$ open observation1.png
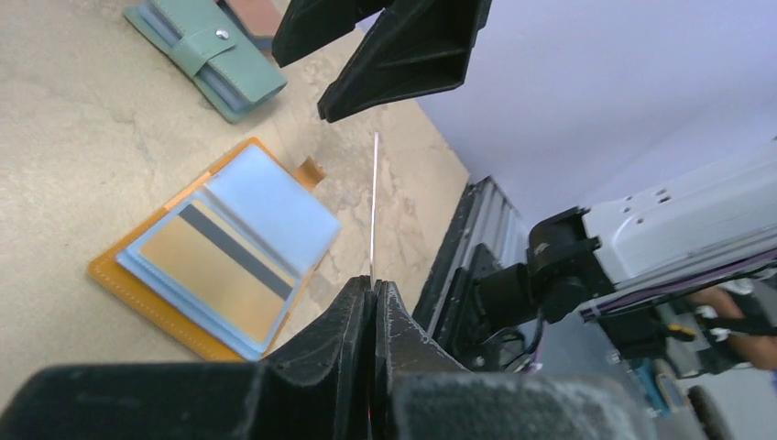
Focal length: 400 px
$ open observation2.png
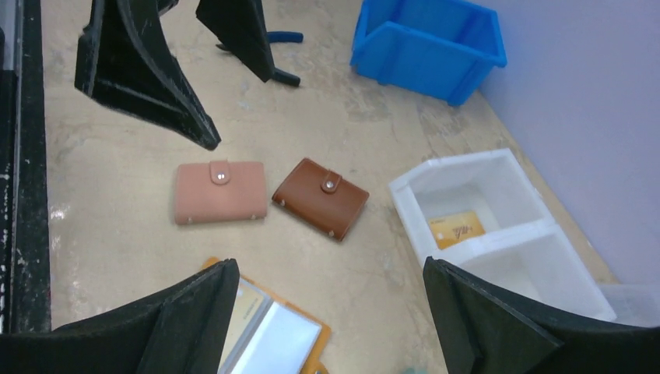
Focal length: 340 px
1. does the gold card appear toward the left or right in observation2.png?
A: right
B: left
A
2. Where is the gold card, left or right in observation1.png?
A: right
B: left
B
